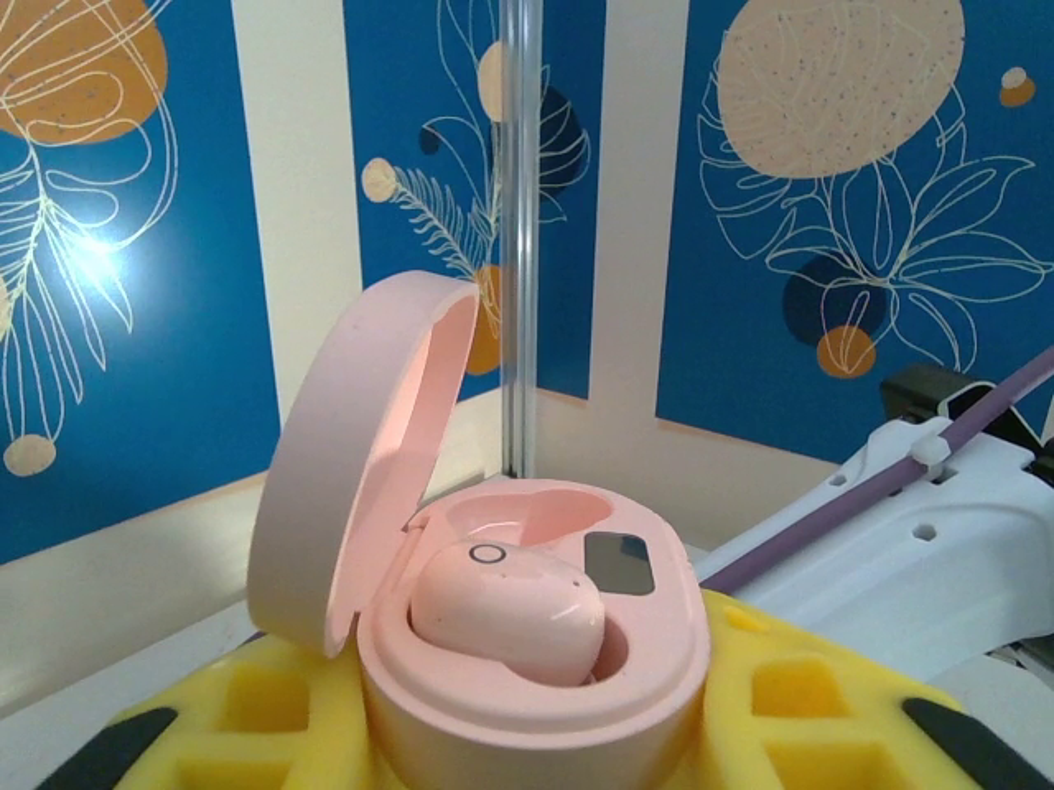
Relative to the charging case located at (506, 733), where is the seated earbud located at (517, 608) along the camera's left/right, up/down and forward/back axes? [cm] Right: 0.1 centimeters / up: 0.9 centimeters / forward: 0.8 centimeters.
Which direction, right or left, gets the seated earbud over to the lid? Left.
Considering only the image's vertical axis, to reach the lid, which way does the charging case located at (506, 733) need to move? Up.
